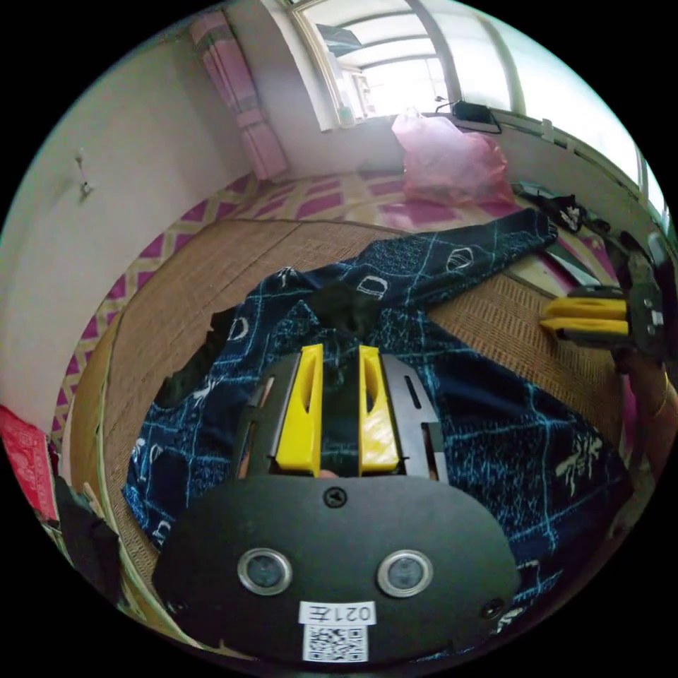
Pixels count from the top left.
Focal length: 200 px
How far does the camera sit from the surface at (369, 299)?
32.8cm
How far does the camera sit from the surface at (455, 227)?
43.2cm
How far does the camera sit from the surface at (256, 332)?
36.6cm
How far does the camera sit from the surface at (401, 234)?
44.5cm
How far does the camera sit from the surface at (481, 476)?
15.3cm
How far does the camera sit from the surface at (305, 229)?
59.9cm
